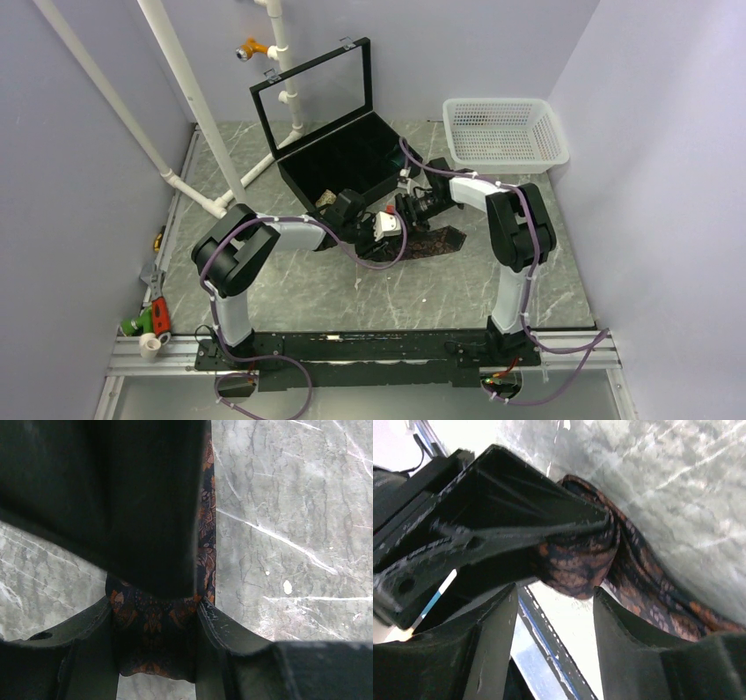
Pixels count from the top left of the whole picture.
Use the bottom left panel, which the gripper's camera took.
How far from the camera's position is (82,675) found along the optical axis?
6.3 centimetres

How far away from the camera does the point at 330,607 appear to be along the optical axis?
164 millimetres

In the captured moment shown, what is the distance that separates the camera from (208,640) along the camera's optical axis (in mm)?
73

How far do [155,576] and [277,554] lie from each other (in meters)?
0.111

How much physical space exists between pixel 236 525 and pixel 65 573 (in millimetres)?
114

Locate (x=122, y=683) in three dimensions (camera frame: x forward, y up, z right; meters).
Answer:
(0.152, -0.077, -0.040)

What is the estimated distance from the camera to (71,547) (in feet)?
0.208

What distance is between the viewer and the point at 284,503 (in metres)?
0.166

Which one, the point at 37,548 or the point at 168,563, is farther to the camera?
the point at 37,548

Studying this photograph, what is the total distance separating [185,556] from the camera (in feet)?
0.241

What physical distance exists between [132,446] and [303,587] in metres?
0.145

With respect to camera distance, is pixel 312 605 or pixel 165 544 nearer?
pixel 165 544

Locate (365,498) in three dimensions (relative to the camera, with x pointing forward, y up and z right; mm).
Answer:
(170, 40, 116)

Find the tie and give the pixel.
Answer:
(156, 633)

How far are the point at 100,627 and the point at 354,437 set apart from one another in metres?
0.195

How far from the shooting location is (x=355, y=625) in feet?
0.539

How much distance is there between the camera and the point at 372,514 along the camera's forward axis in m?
0.170
